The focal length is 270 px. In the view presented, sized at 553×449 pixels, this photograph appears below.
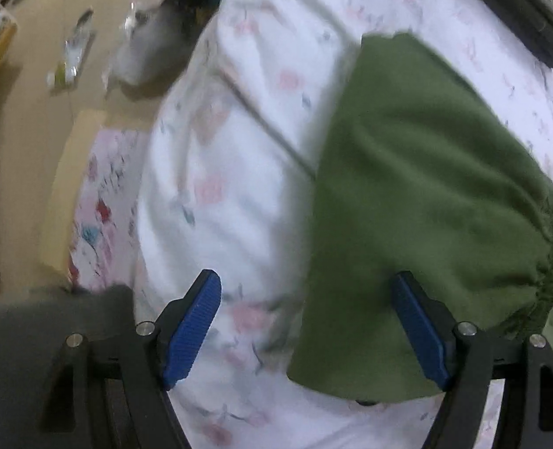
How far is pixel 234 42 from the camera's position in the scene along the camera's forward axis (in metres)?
0.170

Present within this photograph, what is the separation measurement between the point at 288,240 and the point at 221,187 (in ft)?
0.164

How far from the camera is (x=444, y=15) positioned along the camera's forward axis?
21.9cm

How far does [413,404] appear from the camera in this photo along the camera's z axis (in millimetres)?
171

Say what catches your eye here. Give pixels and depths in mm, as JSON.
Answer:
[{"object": "white floral-sheeted bed", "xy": [234, 193], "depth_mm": 155}, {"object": "flowered bed", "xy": [238, 167], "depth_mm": 157}]

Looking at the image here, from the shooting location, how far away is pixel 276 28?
0.569 ft

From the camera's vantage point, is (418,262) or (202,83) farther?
(202,83)

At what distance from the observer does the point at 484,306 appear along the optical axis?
128mm

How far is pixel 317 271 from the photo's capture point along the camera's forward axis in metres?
0.138

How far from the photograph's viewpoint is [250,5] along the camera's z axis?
0.576 ft

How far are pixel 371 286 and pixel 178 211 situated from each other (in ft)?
0.373

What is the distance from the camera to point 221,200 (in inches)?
6.04

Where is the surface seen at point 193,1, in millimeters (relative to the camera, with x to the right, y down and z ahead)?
(-230, -550, 488)

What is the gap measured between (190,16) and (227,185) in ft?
2.146

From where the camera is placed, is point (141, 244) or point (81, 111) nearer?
point (141, 244)

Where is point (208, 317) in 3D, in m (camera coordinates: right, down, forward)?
(-0.028, 0.038, 0.103)

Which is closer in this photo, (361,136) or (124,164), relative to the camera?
(361,136)

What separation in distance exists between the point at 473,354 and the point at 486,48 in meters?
0.408
